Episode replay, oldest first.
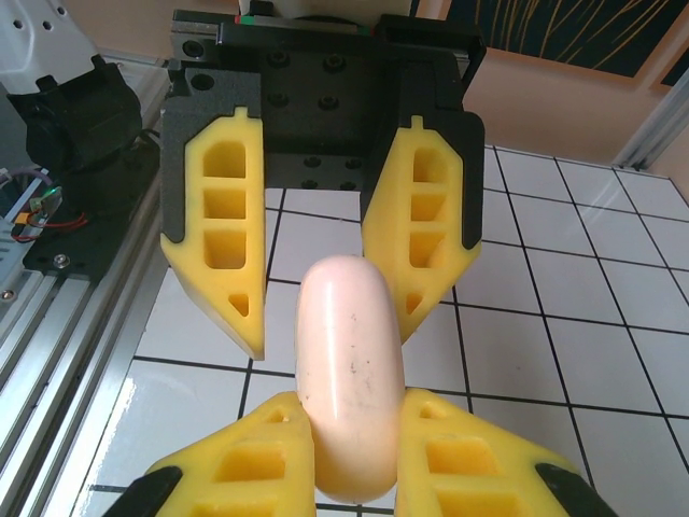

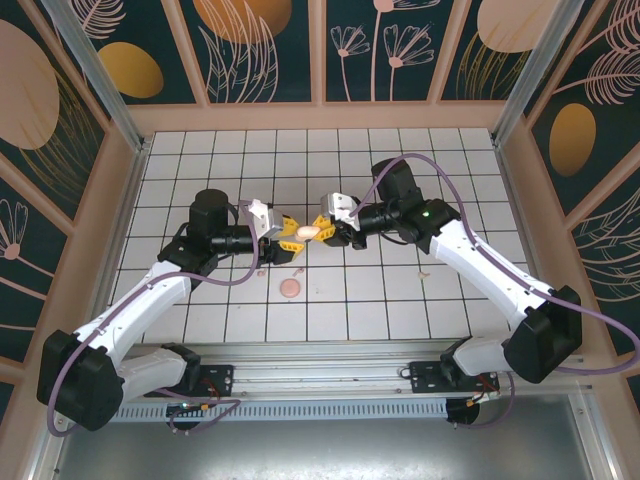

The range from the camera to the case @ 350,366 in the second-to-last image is eight centimetres.
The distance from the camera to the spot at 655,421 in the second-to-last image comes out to forty centimetres.
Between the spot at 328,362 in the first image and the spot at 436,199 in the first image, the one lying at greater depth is the spot at 436,199 in the first image.
